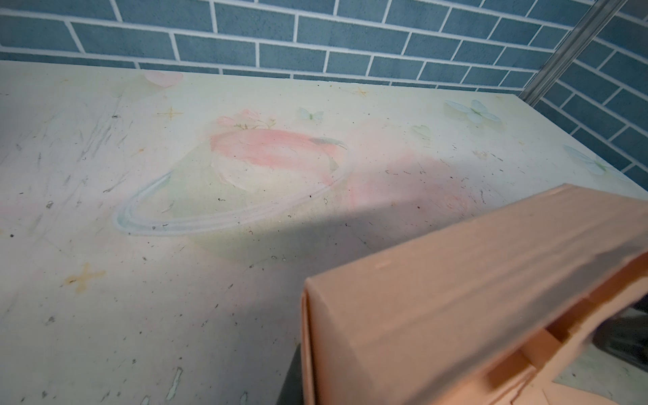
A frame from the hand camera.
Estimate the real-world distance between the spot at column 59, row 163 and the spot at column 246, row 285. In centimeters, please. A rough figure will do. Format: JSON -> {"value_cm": 22}
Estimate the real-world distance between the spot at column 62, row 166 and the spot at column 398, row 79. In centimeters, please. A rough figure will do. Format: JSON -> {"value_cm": 56}
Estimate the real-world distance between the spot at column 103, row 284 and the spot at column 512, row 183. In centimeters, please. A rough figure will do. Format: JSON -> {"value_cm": 51}
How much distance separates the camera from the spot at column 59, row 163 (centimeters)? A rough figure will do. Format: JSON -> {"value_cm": 22}
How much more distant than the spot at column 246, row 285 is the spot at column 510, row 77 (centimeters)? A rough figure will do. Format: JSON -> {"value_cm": 41}
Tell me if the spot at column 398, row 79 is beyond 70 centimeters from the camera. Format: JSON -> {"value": false}
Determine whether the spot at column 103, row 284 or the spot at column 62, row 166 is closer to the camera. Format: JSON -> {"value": "spot at column 103, row 284"}
